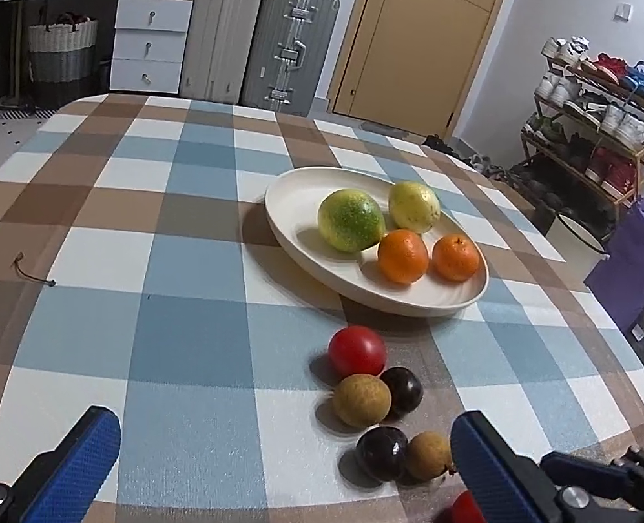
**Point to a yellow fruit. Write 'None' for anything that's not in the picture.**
column 414, row 206

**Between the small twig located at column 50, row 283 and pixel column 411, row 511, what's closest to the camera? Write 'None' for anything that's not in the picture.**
pixel column 411, row 511

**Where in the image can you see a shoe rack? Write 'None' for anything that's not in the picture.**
column 600, row 130

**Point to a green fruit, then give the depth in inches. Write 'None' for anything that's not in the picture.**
column 351, row 221, 11.4 inches

